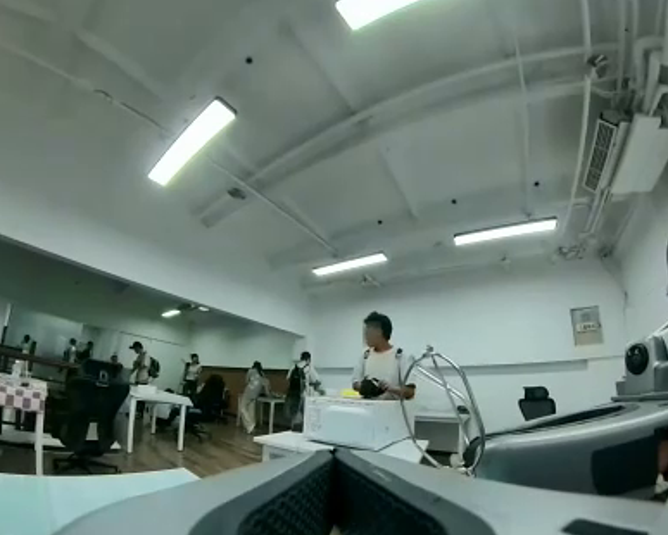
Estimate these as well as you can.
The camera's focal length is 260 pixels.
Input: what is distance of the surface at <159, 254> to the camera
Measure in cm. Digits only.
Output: 315.4
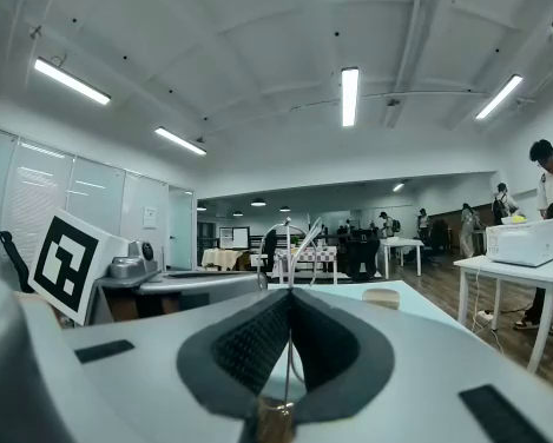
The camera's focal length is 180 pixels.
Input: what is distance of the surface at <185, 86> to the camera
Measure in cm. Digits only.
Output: 247.3
